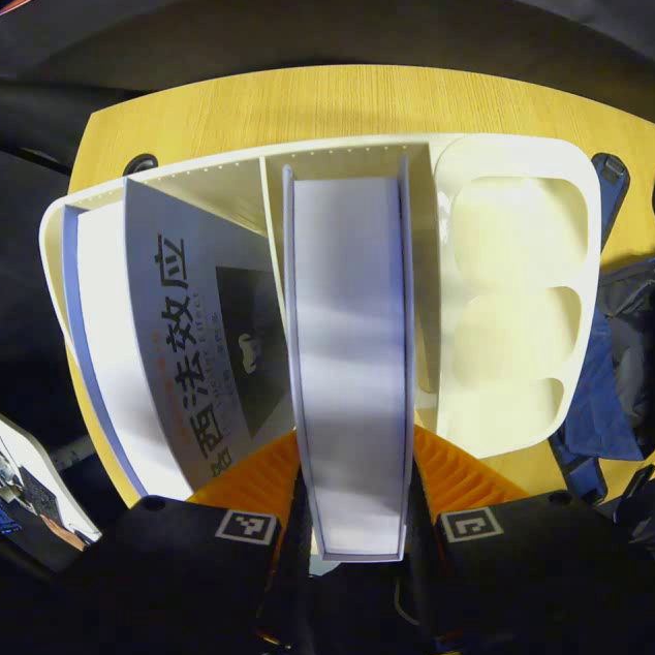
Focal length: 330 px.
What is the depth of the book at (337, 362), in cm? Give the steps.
True size ≈ 3.9 cm
Endpoints: (289, 364), (413, 359)
Size in pixels = √((413 - 289)² + (364 - 359)²) = 124 px
Depth = focal length · true size / size in pixels = 330 · 3.9 / 124 = 10.4 cm
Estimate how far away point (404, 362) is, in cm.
9.9
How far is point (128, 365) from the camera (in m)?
0.088
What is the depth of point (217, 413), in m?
0.128
